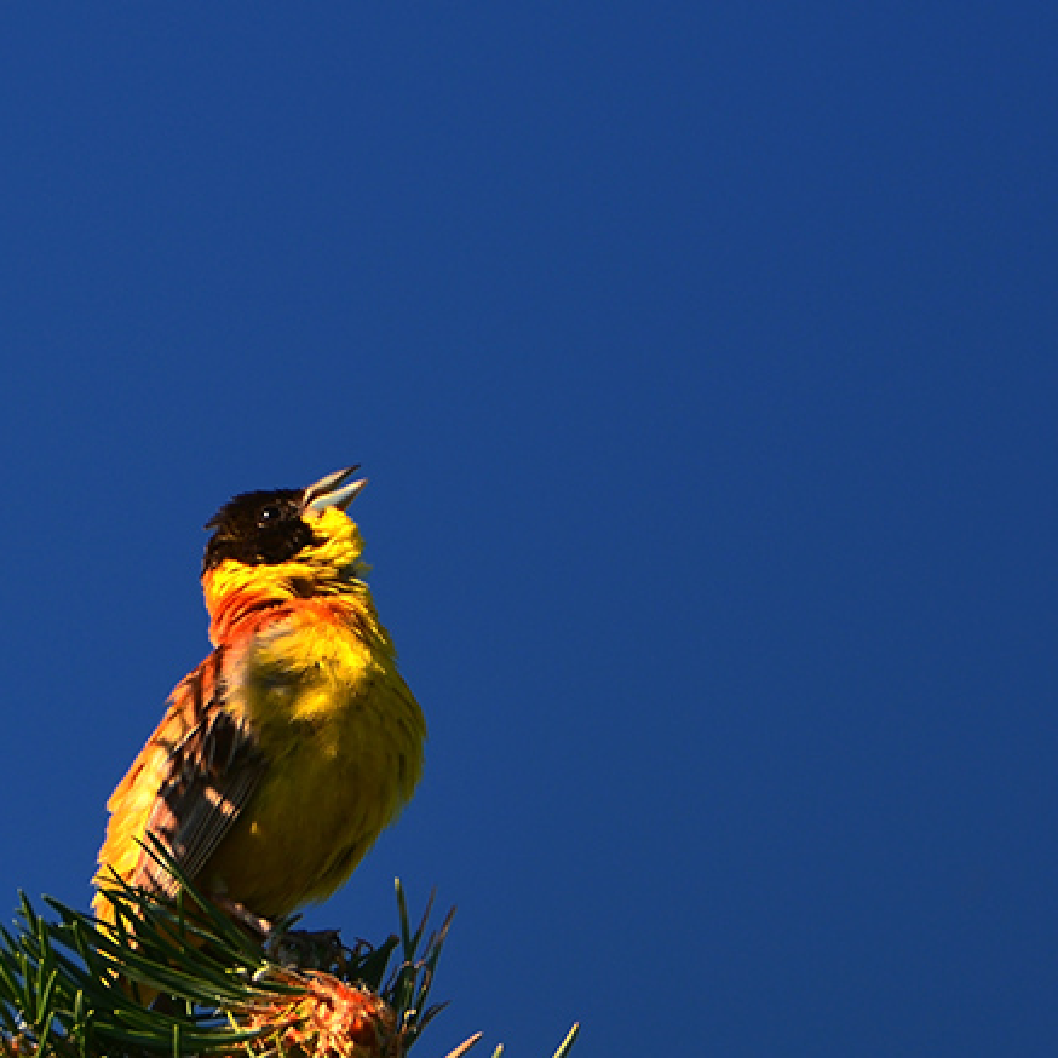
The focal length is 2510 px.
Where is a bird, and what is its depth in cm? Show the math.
Position in the image: (269, 722)
Edges: (216, 906), (347, 470)
Apparent span = sqrt((347 - 216)**2 + (906 - 470)**2) = 455 px
Real span ~ 10.4 cm
Distance from the camera = focal length * real span / apparent span = 2510 * 10.4 / 455 = 57.4 cm
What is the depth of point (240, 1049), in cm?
37.7
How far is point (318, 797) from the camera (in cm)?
56.5
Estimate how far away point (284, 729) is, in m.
0.565
